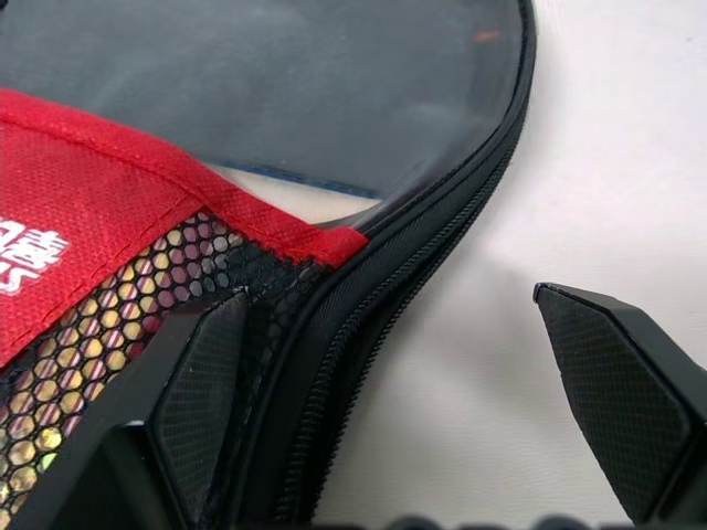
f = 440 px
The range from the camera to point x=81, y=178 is 10 cm.
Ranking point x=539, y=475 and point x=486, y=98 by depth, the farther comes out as point x=486, y=98.
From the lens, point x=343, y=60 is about 15 cm away.
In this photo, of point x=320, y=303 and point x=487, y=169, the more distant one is point x=487, y=169.
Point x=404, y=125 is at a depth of 14 cm.
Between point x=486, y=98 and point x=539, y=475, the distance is 11 cm.
